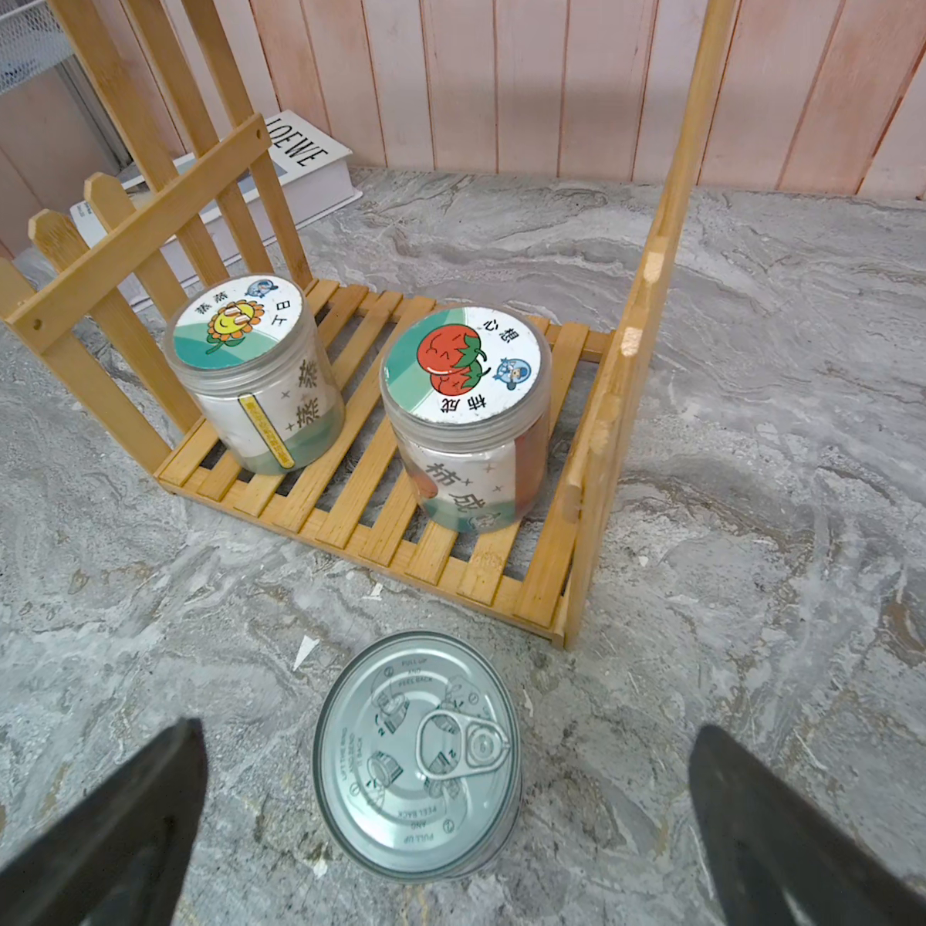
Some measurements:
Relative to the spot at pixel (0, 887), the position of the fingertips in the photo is higher.
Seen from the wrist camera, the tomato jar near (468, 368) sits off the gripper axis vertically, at 1cm up.
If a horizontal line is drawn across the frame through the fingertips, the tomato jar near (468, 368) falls above it.
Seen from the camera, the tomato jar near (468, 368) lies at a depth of 25cm.
